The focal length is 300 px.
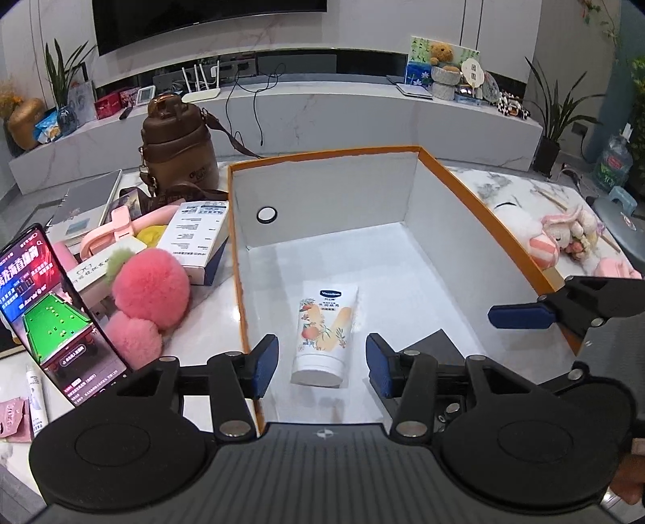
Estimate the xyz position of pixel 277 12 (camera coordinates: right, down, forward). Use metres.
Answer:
(-0.207, -1.147, 0.963)

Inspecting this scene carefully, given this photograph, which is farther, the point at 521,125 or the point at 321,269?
the point at 521,125

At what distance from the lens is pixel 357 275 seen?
331 millimetres

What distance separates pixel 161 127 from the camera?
32.5 centimetres

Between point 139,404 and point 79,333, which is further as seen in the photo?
point 79,333

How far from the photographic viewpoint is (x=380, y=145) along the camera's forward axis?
4.396 ft

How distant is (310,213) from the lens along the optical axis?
34.0 cm

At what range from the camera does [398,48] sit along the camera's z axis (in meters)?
1.174

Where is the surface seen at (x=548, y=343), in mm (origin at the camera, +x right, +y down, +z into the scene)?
(169, 56, 176)

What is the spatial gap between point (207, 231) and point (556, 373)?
37.1 centimetres

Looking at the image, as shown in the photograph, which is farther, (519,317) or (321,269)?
(321,269)

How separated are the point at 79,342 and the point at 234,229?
165 mm

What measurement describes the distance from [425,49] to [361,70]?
35.9 cm

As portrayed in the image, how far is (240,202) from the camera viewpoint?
30.1 centimetres

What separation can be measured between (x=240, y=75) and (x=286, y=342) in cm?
146.9

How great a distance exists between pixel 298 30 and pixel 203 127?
3.930 ft

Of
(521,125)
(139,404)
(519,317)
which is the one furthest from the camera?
(521,125)

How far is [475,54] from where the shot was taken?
3.694 ft

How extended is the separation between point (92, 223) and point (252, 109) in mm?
1035

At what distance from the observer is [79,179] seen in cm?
131.8

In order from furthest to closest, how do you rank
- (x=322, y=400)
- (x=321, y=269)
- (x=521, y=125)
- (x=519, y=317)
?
(x=521, y=125), (x=321, y=269), (x=322, y=400), (x=519, y=317)

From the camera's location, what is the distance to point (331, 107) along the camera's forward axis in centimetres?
120.1

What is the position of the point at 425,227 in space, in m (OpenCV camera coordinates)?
(0.120, -0.049, 0.341)
